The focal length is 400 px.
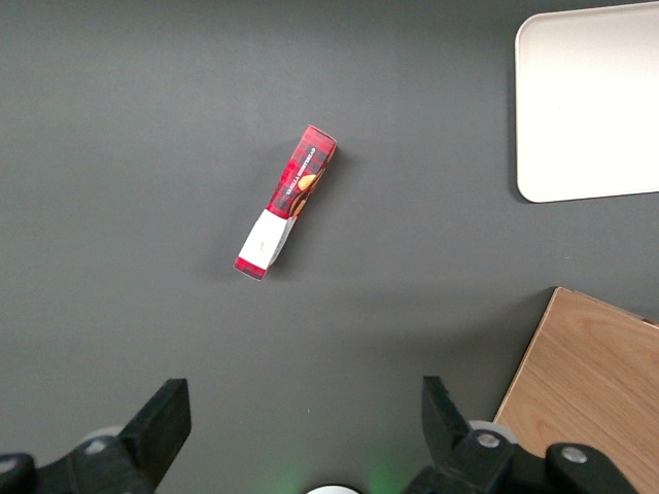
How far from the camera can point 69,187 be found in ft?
2.003

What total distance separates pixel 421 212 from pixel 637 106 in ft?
1.151

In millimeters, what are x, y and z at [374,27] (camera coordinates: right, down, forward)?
(60, -324, 571)

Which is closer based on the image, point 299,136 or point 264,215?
point 264,215

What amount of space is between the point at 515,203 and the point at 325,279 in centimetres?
31.7

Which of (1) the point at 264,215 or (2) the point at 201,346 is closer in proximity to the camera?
(1) the point at 264,215

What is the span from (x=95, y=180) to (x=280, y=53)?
1.119 ft

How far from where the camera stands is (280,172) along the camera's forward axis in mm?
607

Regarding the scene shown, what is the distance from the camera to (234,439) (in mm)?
685

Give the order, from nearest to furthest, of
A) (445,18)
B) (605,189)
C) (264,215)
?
1. (264,215)
2. (445,18)
3. (605,189)

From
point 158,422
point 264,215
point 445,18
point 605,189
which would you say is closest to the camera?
point 158,422

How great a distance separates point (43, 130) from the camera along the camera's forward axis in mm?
595

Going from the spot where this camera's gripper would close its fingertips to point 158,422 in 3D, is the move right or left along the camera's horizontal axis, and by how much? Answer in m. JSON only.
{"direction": "left", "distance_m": 0.041}

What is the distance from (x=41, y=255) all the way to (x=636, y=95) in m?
0.940

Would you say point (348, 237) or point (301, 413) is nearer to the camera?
point (348, 237)

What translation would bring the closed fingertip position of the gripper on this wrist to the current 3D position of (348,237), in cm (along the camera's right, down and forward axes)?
(3.7, -7.6, 46.1)

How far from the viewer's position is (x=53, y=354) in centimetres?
65.8

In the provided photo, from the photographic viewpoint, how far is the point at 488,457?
9.6 cm

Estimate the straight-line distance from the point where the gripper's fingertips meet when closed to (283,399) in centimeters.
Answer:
55.0

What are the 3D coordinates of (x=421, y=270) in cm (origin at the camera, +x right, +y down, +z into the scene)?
(14.1, 2.8, 63.3)

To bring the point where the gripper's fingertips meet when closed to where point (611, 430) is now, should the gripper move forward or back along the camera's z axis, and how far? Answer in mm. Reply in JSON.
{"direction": "forward", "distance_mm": 285}

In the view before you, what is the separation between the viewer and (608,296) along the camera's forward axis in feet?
2.104

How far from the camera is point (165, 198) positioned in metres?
0.614

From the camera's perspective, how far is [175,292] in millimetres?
640

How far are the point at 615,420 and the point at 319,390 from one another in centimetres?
40.8

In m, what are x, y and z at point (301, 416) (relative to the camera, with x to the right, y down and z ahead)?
(-0.053, 0.279, 0.677)

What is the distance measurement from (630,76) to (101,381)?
37.52 inches
